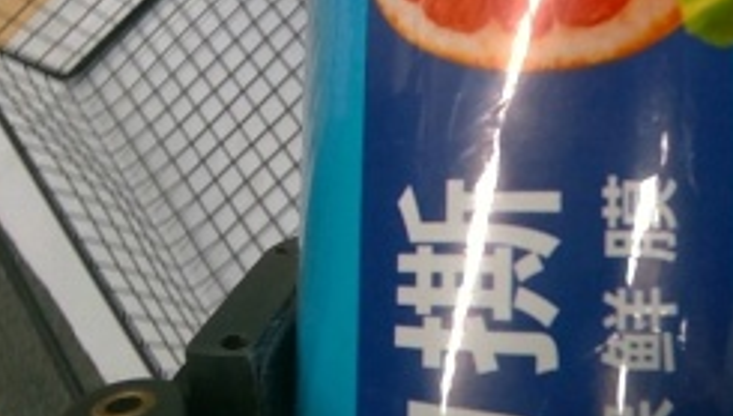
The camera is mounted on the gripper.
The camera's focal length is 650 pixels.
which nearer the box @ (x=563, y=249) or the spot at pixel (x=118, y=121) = the box @ (x=563, y=249)
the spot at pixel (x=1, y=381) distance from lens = 1217 millimetres
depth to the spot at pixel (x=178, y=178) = 349 millimetres
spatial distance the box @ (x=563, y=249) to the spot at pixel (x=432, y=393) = 19 millimetres
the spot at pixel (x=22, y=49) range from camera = 397 millimetres
